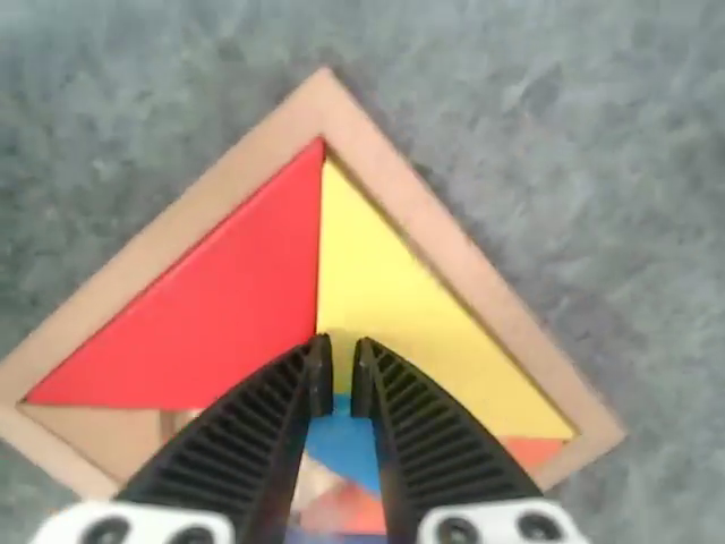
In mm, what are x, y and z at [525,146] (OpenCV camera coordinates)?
(35, -29, 119)

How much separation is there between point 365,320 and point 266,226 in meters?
0.032

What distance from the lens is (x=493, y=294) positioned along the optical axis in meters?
0.120

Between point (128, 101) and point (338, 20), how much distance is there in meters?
0.049

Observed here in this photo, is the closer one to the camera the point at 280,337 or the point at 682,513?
the point at 280,337

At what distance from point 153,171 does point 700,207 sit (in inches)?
5.16

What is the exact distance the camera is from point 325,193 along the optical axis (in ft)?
0.362

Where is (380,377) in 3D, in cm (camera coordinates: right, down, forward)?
(0.1, 2.2, 10.7)

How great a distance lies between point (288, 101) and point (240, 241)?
32mm

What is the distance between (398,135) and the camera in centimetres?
11.7

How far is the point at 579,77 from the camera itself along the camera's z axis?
11.5cm

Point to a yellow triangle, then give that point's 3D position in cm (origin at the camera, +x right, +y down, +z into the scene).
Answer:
(397,330), at (0.6, 1.4, 12.2)

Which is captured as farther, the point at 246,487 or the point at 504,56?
the point at 504,56

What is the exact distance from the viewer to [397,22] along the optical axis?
0.110 m

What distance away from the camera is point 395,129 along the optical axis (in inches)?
4.60

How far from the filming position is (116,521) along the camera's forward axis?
7.1cm

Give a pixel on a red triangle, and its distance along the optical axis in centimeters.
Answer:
(215, 319), 11.8 centimeters

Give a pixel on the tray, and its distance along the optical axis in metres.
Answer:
[465, 272], 0.118 metres

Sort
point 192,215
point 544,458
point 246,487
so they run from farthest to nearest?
1. point 544,458
2. point 192,215
3. point 246,487

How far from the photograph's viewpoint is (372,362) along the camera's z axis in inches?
4.38
